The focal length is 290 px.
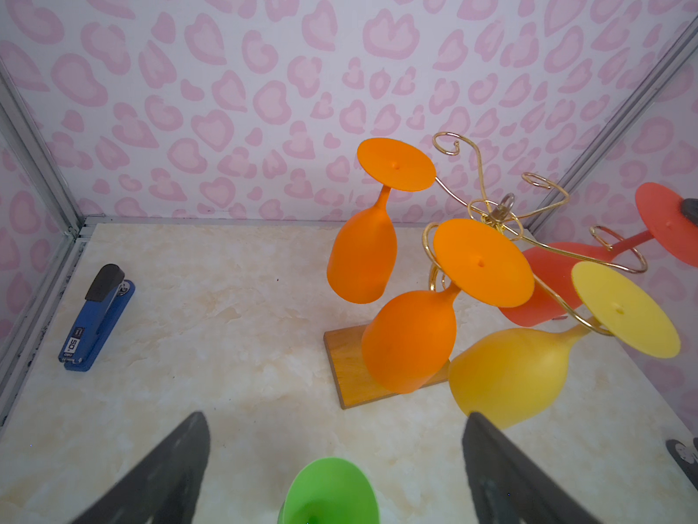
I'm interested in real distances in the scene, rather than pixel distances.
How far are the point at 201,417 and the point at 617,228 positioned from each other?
3.207ft

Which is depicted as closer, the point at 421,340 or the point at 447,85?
the point at 421,340

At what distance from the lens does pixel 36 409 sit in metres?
0.370

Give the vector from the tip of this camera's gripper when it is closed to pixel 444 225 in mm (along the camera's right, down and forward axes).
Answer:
(78, -77, 138)

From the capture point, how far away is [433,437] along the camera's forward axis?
0.469 meters

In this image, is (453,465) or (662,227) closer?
(662,227)

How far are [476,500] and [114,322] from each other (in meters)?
0.560

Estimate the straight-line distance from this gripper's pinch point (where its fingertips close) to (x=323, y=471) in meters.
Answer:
0.231

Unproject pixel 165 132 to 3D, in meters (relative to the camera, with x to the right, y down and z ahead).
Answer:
(-0.341, -0.223, 0.524)

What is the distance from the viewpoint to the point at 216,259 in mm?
585

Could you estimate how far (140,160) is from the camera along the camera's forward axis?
1.793ft

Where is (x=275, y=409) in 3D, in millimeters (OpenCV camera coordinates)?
(-112, 209, 441)

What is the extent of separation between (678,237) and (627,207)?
0.632 meters

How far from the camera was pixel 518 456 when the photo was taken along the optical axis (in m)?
0.076

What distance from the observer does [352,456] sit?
0.426 metres

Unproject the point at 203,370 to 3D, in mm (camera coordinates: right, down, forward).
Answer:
(-231, 159, 450)

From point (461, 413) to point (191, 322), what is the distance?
0.481 metres

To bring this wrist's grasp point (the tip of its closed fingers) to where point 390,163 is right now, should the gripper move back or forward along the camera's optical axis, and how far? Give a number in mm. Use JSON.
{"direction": "forward", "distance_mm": 181}

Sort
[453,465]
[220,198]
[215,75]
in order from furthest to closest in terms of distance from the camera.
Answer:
[220,198]
[215,75]
[453,465]

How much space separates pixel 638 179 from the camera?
27.99 inches

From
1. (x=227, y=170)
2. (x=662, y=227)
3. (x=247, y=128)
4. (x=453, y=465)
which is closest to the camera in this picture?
(x=662, y=227)

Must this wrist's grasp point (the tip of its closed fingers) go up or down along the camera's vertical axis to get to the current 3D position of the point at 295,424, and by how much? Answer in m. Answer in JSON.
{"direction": "down", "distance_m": 0.176}

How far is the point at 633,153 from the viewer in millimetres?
716

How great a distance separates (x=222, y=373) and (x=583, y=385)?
0.675 metres

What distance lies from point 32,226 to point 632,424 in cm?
115.0

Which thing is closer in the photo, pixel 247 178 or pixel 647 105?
pixel 247 178

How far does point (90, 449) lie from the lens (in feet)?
1.180
